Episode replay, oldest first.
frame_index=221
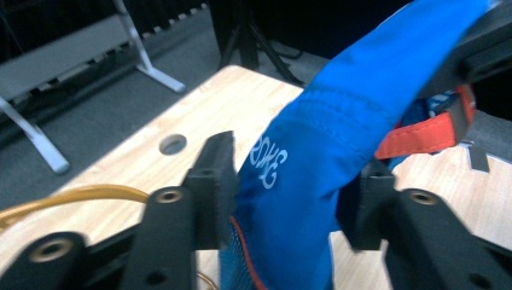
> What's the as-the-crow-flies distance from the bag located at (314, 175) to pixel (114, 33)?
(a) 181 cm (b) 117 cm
(a) 181 cm
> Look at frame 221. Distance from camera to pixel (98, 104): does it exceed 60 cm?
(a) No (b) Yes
(b) Yes
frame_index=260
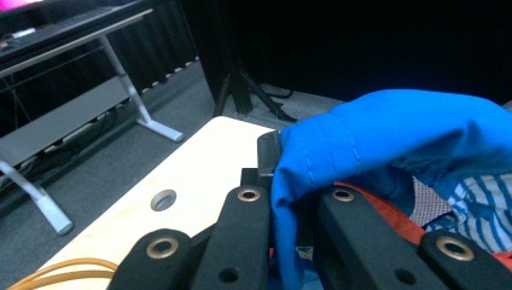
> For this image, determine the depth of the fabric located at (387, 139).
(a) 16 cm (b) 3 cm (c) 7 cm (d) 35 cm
(c) 7 cm
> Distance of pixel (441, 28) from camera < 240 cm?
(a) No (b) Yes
(b) Yes
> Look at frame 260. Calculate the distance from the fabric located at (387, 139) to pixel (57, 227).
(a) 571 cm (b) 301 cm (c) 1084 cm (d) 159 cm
(d) 159 cm
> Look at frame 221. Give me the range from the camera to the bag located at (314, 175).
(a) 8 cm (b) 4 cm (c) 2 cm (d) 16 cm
(a) 8 cm
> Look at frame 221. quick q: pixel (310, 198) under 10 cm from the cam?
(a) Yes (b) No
(a) Yes
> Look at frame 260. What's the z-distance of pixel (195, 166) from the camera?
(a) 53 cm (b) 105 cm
(a) 53 cm
